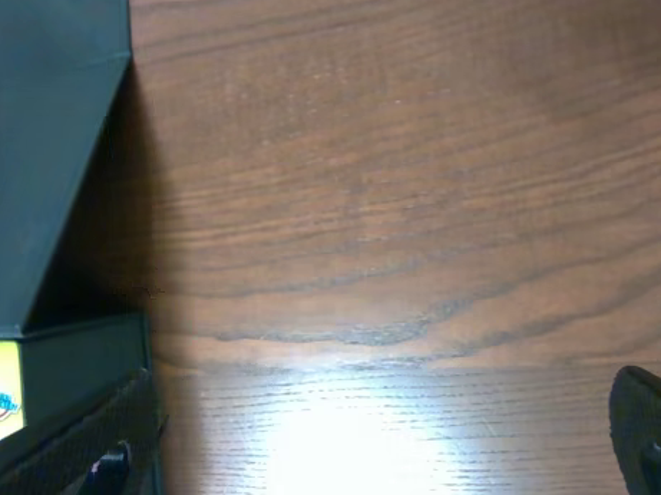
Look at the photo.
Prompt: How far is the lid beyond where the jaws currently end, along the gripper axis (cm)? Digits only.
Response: 27.9

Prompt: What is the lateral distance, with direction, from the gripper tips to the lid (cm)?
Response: left 24.9

